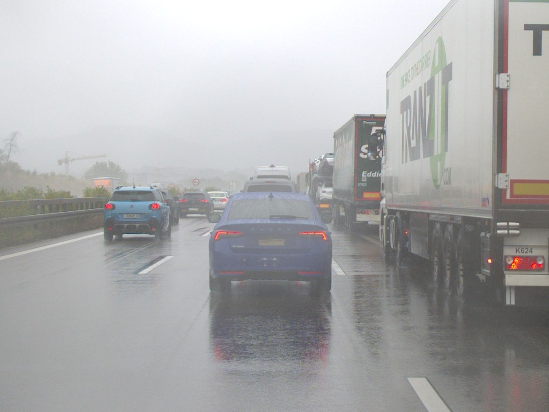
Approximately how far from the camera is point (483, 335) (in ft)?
43.6

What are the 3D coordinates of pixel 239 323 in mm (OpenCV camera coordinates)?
(-476, 1582, 17053)

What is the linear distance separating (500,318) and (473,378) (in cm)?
68

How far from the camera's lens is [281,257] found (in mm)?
17042

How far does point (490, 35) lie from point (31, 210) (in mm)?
20189

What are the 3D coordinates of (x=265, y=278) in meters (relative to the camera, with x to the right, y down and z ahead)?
(-0.12, 0.97, 17.10)

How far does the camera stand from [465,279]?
13.2 m

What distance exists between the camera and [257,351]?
668 inches

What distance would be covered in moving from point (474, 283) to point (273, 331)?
4411 millimetres

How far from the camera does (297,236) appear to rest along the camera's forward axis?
17.1m

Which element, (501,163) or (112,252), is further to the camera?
(112,252)

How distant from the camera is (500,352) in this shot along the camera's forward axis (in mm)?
13118

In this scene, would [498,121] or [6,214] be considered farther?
[6,214]

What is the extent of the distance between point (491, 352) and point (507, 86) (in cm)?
277

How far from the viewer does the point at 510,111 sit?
13.1 meters

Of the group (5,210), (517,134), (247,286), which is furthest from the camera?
(5,210)

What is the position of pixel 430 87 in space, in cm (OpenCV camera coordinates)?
(163, -123, 1318)

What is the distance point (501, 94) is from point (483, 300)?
2159 mm

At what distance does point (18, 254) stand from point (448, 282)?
1695cm

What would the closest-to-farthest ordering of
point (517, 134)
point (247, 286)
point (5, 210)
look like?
point (517, 134) < point (247, 286) < point (5, 210)

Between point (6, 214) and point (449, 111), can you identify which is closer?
point (449, 111)

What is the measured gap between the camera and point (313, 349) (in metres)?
17.0

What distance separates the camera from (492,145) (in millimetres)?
13220
